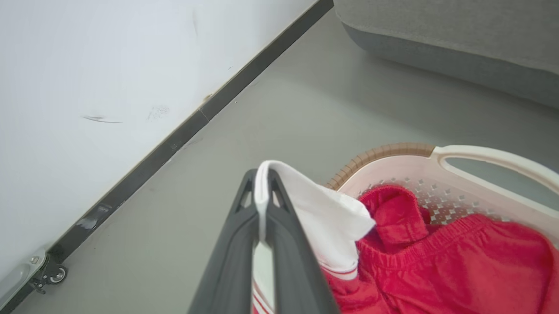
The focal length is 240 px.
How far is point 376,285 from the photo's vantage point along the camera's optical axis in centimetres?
24.3

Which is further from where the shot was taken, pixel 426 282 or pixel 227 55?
pixel 227 55

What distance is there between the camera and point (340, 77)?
1.756ft

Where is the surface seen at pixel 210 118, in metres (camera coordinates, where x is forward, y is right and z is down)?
(0.598, -0.175, -0.097)

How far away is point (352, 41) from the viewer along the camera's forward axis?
1.922ft

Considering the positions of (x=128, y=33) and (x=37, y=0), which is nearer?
(x=37, y=0)

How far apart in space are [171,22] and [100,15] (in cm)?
11.8

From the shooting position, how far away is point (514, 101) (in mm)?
386

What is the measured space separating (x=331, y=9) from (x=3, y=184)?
0.858 metres

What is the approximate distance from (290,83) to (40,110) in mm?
490

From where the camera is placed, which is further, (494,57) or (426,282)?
(494,57)

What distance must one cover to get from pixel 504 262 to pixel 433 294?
0.210 ft

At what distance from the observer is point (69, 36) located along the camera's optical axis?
13.49 inches

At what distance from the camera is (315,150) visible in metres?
0.460

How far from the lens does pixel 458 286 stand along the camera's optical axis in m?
0.213

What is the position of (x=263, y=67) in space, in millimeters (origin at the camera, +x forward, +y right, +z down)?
(630, -43, -239)

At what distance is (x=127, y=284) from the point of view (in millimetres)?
441

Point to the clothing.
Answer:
(318, 208)

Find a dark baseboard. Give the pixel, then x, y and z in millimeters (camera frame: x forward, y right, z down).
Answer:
[187, 125], at (569, -222, -76)
